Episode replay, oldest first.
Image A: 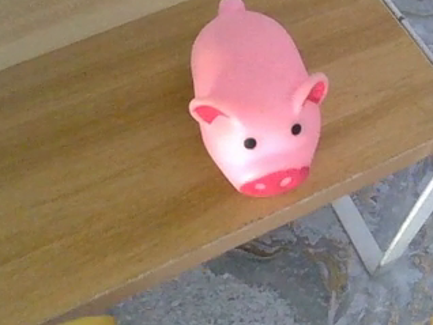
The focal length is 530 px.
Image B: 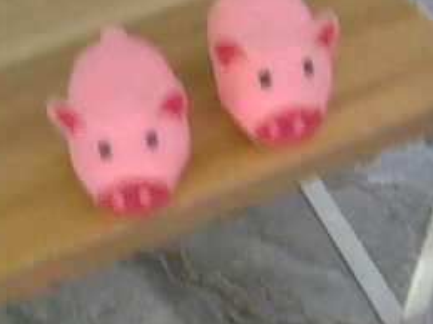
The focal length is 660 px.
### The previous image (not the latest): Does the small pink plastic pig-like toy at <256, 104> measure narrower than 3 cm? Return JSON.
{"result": false}

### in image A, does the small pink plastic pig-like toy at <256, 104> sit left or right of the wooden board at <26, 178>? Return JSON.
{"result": "right"}

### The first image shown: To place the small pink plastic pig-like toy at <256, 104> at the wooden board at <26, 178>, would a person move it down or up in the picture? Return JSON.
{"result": "down"}

